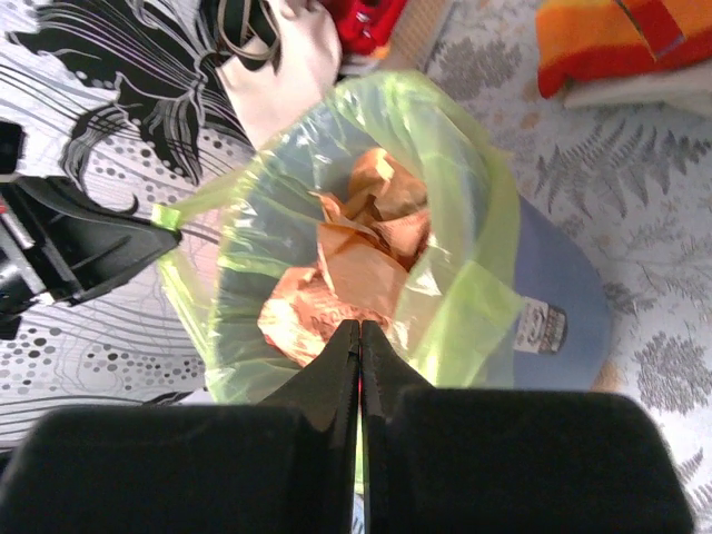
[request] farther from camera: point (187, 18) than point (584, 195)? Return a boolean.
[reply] True
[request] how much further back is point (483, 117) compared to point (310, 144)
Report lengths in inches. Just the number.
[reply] 8.8
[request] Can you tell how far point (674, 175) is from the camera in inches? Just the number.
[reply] 14.8
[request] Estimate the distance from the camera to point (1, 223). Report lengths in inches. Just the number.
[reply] 9.9
